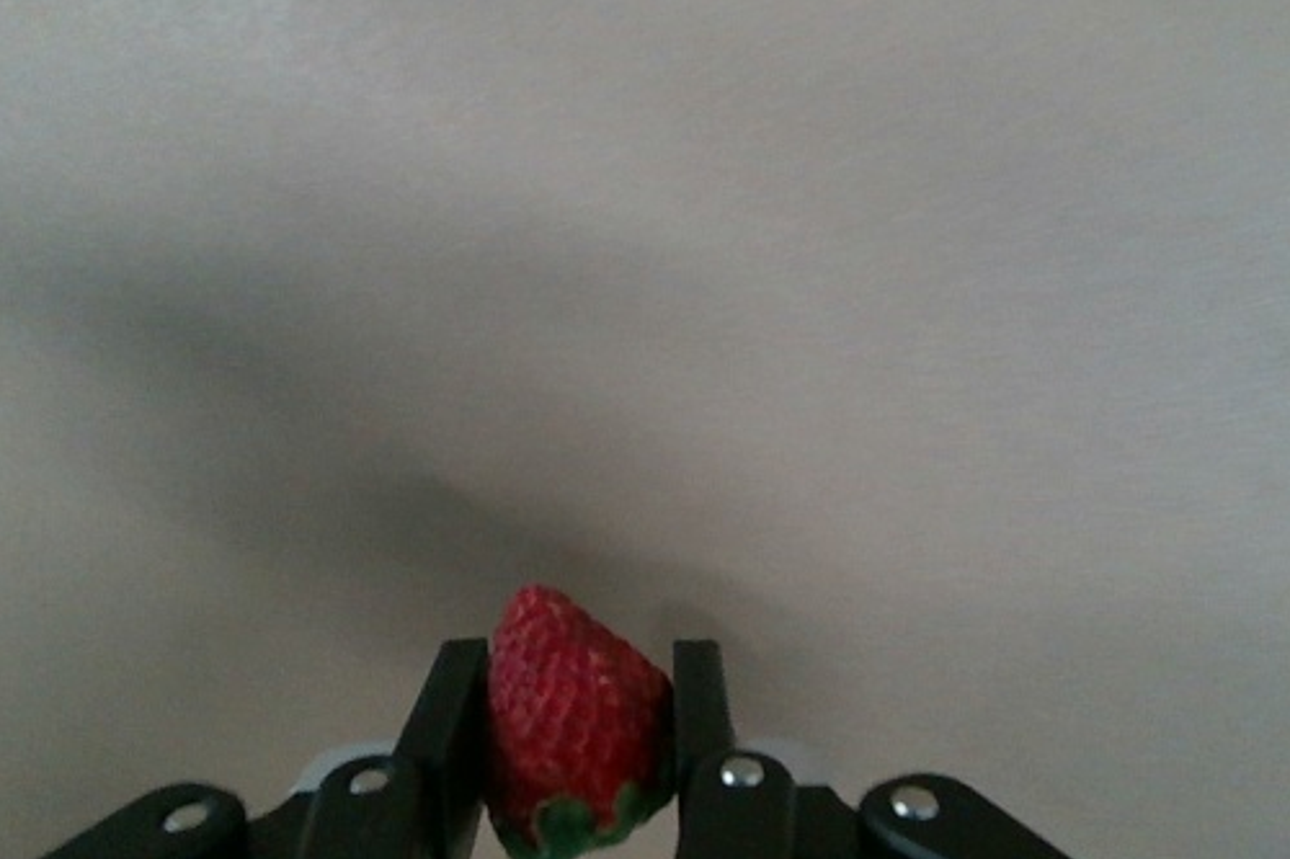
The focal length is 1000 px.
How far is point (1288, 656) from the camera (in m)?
0.17
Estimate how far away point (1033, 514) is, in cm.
17.8
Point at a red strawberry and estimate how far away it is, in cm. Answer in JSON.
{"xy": [579, 705], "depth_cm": 13.0}
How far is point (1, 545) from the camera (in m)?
0.21
